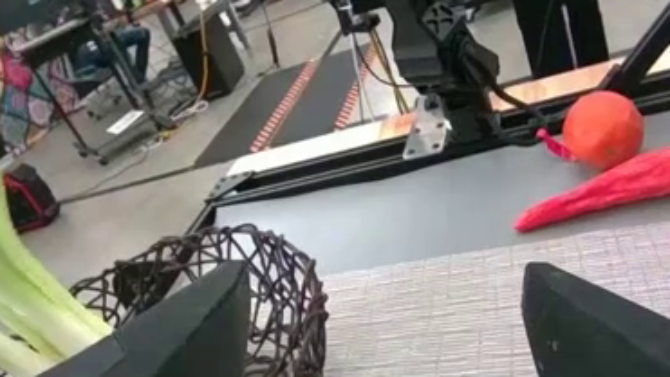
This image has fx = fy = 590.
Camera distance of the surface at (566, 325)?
Around 8.8 cm.
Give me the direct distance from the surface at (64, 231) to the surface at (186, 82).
Just about 155.9 cm.
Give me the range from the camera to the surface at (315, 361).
Its depth is about 37.2 cm.
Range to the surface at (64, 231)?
It's about 332.8 cm away.
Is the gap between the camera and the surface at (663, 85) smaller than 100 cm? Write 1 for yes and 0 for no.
1
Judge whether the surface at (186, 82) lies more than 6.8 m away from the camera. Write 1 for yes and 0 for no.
0
